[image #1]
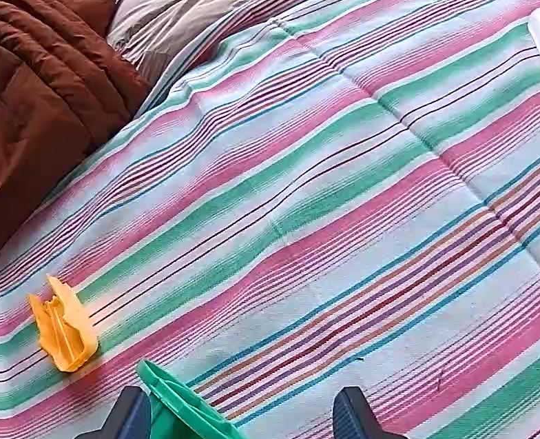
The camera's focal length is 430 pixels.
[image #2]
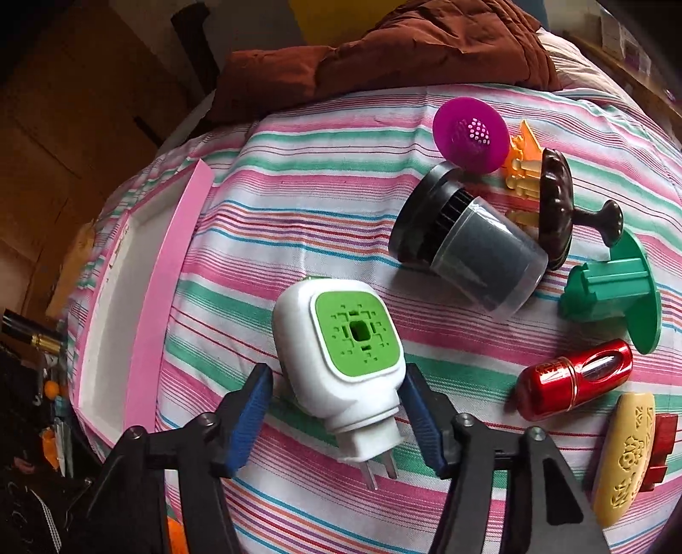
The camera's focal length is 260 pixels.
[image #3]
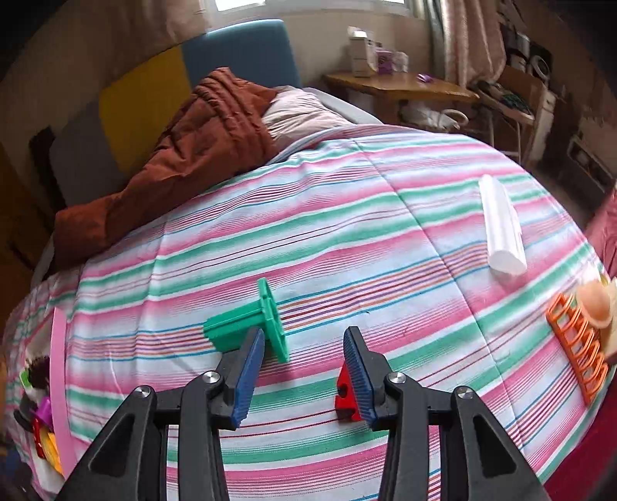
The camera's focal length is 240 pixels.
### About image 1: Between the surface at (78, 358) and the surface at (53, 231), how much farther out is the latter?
96 millimeters

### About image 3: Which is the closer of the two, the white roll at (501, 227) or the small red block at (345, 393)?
The small red block

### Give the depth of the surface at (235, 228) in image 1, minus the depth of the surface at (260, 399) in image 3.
79 millimeters

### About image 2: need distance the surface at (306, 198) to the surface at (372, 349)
136 millimeters

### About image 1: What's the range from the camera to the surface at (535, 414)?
128 millimeters

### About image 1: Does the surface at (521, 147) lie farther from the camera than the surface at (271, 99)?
No

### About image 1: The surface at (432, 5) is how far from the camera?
307 millimeters

